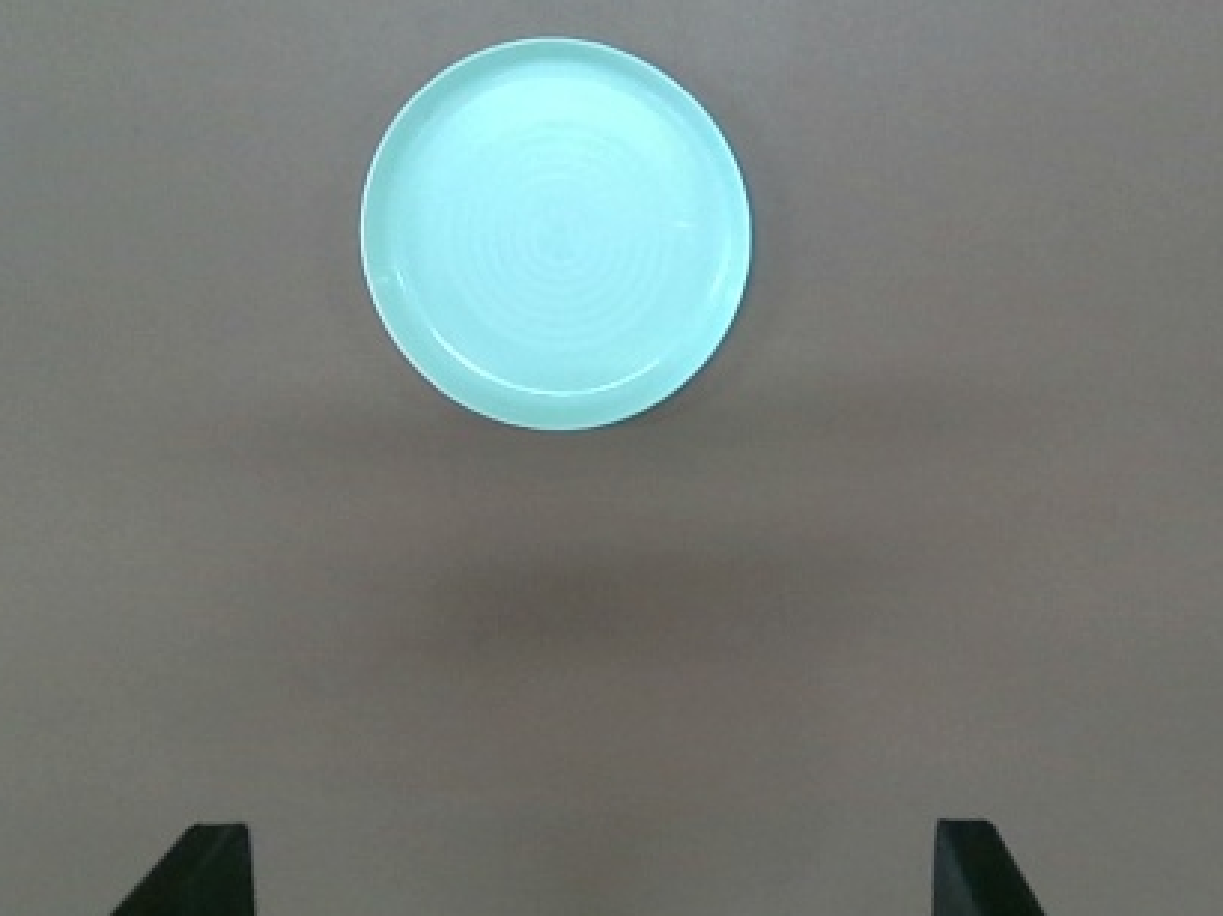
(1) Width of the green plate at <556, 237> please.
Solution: 18.9cm wide.
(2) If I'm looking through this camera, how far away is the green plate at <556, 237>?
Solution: Estimated at 56.4cm.
